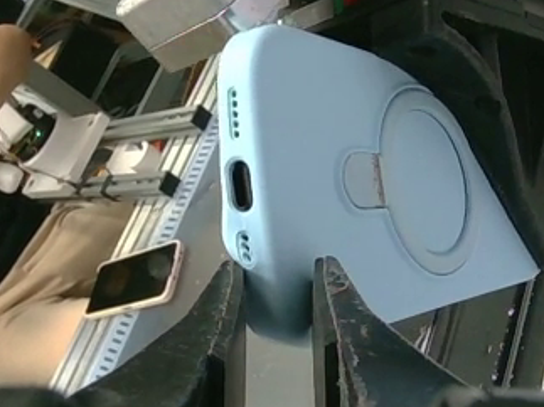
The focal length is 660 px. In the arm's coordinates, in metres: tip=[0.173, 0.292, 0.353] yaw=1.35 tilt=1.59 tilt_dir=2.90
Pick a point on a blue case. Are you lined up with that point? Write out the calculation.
Blue case: at (359, 172)
Going straight down, the gripper lands at: (278, 272)
Gap right in the picture: about 0.015 m
Gap up in the picture: about 0.033 m
Picture right, in the arm's axes = (cos(yaw), sin(yaw)) = (cos(1.35), sin(1.35)) = (0.219, 0.976)
Picture up, in the arm's axes = (-sin(yaw), cos(yaw)) = (-0.976, 0.219)
Move = gap right * picture right + gap up * picture up = 0.015 * (0.219, 0.976) + 0.033 * (-0.976, 0.219) = (-0.029, 0.022) m
Target = tip + move = (0.173, 0.292) + (-0.029, 0.022) = (0.144, 0.314) m
Length of the move = sqrt((-0.029)^2 + 0.022^2) = 0.036 m
Lined up (within 0.02 m)? 0.036 >= 0.02, so no
